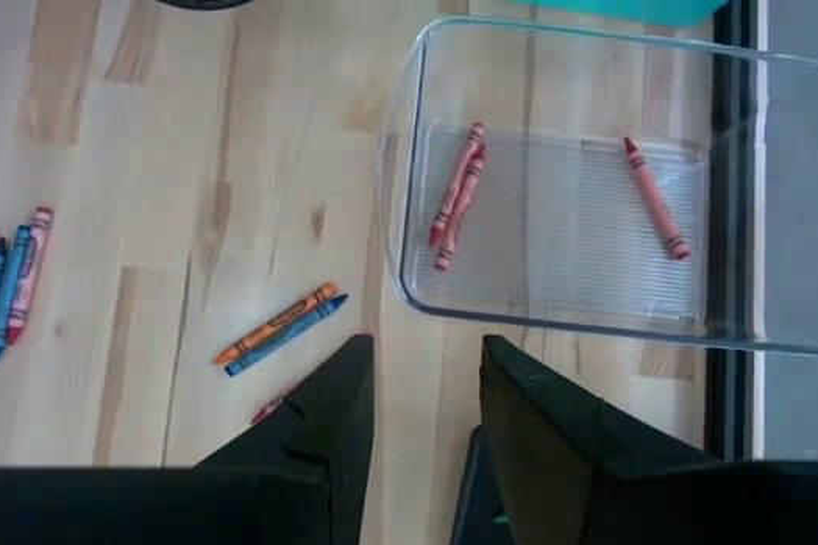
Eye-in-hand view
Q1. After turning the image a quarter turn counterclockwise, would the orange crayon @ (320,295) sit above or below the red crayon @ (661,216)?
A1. below

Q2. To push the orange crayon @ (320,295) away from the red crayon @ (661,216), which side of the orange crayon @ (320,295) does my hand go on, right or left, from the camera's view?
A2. right

